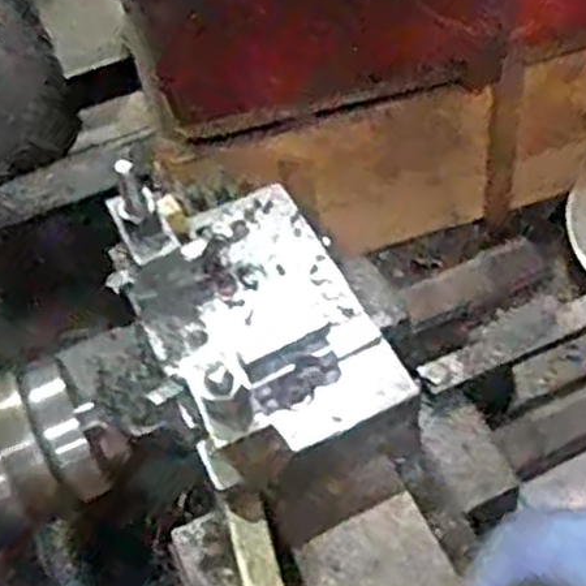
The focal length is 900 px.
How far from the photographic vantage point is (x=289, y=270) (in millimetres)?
519

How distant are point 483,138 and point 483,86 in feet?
0.168

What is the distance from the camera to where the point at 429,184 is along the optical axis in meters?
0.730

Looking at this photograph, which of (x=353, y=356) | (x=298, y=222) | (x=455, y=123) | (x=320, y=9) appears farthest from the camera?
(x=455, y=123)

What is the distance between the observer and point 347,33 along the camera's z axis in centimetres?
62.0

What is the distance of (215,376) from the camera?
40.4 cm

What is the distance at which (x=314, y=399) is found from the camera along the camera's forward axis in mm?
463

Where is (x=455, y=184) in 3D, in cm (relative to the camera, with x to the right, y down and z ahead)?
(13.4, -8.9, 73.4)

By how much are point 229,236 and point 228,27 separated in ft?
0.520

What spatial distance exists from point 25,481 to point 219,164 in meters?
0.309

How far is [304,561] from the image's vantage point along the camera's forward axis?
44.7 centimetres

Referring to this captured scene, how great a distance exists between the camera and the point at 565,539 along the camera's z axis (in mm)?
327

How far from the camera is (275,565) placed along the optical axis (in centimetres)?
43.1

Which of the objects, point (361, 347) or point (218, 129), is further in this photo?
point (218, 129)

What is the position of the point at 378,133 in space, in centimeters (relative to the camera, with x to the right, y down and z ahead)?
(6.5, -12.1, 68.0)

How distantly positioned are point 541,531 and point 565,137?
0.461m

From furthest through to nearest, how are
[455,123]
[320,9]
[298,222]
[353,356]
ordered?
1. [455,123]
2. [320,9]
3. [298,222]
4. [353,356]

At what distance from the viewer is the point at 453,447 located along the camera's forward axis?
1.619 feet

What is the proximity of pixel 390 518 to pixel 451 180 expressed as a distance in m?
0.355

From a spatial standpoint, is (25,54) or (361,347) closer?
(361,347)

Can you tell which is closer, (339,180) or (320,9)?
(320,9)

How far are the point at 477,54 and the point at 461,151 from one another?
0.092 m

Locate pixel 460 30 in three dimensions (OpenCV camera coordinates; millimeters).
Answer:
(118, -184, 626)
